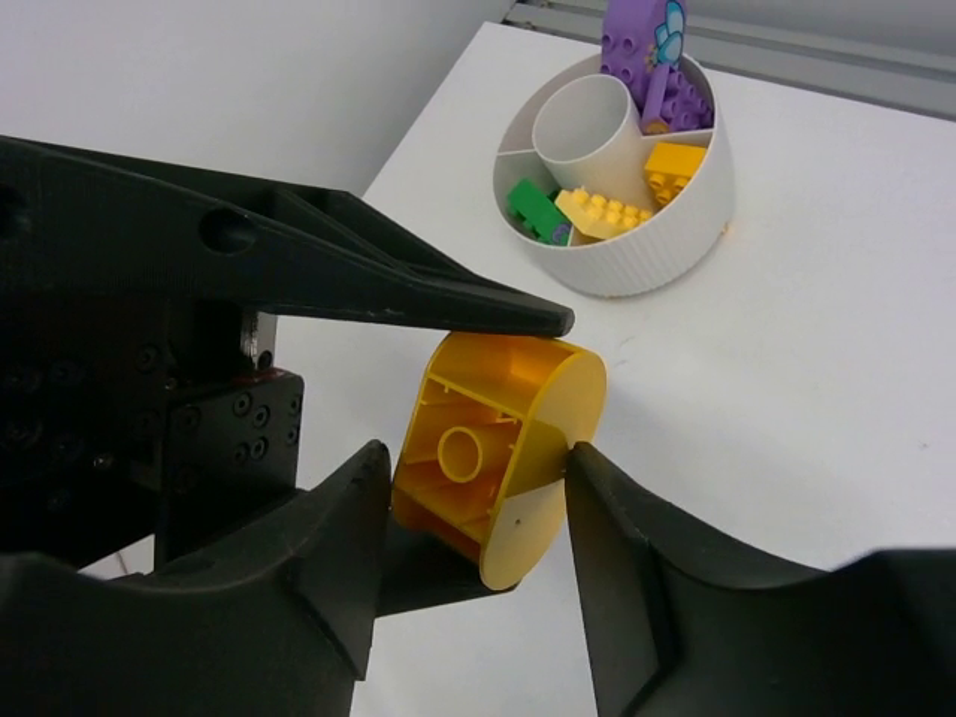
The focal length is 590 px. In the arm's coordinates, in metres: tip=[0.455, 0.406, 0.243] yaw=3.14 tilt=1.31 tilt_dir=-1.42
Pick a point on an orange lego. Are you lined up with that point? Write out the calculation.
Orange lego: at (505, 402)
Spot straight below the gripper: (471, 454)
Error right in the picture ≈ 0.017 m
Error up in the picture ≈ 0.006 m
Picture right, in the arm's axes = (cos(yaw), sin(yaw)) = (cos(3.14), sin(3.14)) = (-1.000, 0.002)
Picture up, in the arm's axes = (-sin(yaw), cos(yaw)) = (-0.002, -1.000)
Move = error right * picture right + error up * picture up = 0.017 * (-1.000, 0.002) + 0.006 * (-0.002, -1.000) = (-0.017, -0.006) m
Goal = tip + move = (0.455, 0.406) + (-0.017, -0.006) = (0.438, 0.400) m
Distance to move = sqrt((-0.017)^2 + (-0.006)^2) = 0.018 m
Lined up (within 0.02 m)? 0.018 < 0.02, so yes
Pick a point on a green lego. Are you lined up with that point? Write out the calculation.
Green lego: at (529, 202)
Spot straight below the gripper: (471, 454)
Error right in the picture ≈ -0.046 m (measured parallel to the ground, though from here the point appears right of the landing spot)
Error up in the picture ≈ 0.214 m
Picture right, in the arm's axes = (cos(yaw), sin(yaw)) = (cos(3.14), sin(3.14)) = (-1.000, 0.002)
Picture up, in the arm's axes = (-sin(yaw), cos(yaw)) = (-0.002, -1.000)
Move = error right * picture right + error up * picture up = -0.046 * (-1.000, 0.002) + 0.214 * (-0.002, -1.000) = (0.046, -0.214) m
Goal = tip + move = (0.455, 0.406) + (0.046, -0.214) = (0.501, 0.192) m
Distance to move = sqrt(0.046^2 + (-0.214)^2) = 0.219 m
Lined up (within 0.02 m)? 0.219 >= 0.02, so no
